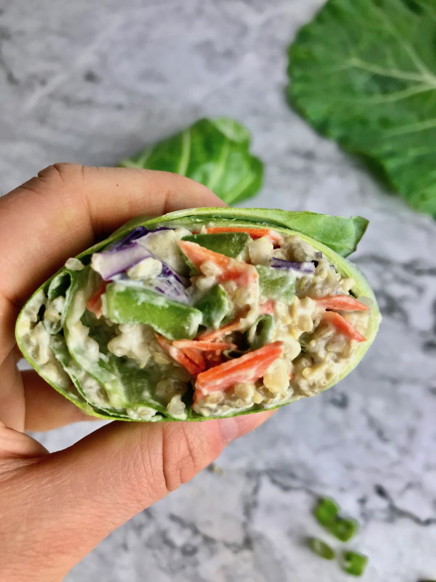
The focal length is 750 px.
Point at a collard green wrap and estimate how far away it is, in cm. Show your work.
Position in the image: (141, 382)
Edge pixels: (30, 362), (364, 228)
Apparent span = sqrt((364 - 30)**2 + (362 - 228)**2) = 360 px
True span ~ 9.4 cm
Distance = focal length * true span / apparent span = 750 * 9.4 / 360 = 19.6 cm
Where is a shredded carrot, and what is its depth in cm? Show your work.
Position in the image: (238, 369)
Edge pixels: (195, 390), (282, 349)
Apparent span = sqrt((282 - 195)**2 + (390 - 349)**2) = 96 px
True span ~ 2.4 cm
Distance = focal length * true span / apparent span = 750 * 2.4 / 96 = 18.8 cm
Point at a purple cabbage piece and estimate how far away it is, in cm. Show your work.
Position in the image: (132, 258)
Edge pixels: (95, 253), (186, 286)
Apparent span = sqrt((186 - 95)**2 + (286 - 253)**2) = 97 px
True span ~ 2.4 cm
Distance = focal length * true span / apparent span = 750 * 2.4 / 97 = 18.6 cm
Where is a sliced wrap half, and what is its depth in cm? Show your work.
Position in the image: (205, 315)
Edge pixels: (19, 345), (370, 289)
Apparent span = sqrt((370 - 19)**2 + (345 - 289)**2) = 355 px
True span ~ 9.2 cm
Distance = focal length * true span / apparent span = 750 * 9.2 / 355 = 19.4 cm
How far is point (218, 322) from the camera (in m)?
0.187
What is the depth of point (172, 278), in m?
0.191
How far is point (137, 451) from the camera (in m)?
0.219
